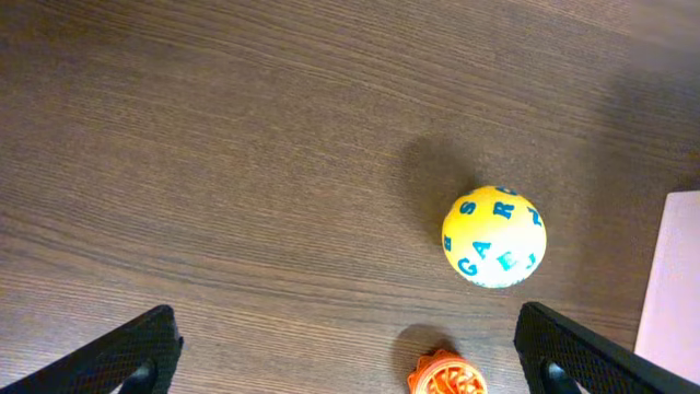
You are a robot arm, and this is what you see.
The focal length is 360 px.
Is the small orange ridged toy rightward of where the gripper currently is? Yes or no?

Yes.

Checking alignment with the yellow ball: does the arm go left or right?

For the yellow ball, it's right.

